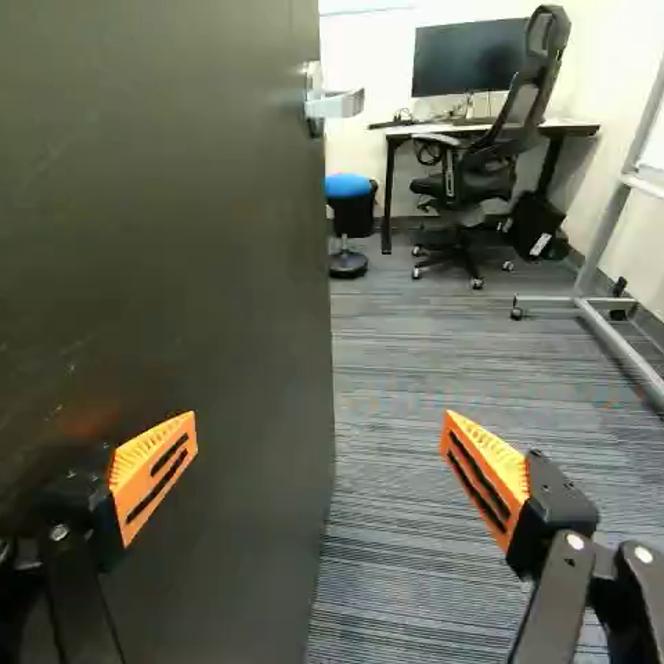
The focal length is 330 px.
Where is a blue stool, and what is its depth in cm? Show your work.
Location: (347, 190)
Endpoints: (351, 174), (351, 277)
Apparent size = 277 - 174 = 103 px
Real size: about 60.5 cm
Depth = focal length * real size / apparent size = 330 * 60.5 / 103 = 193.8 cm
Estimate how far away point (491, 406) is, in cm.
125.3
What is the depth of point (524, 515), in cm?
11.0
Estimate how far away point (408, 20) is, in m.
2.068
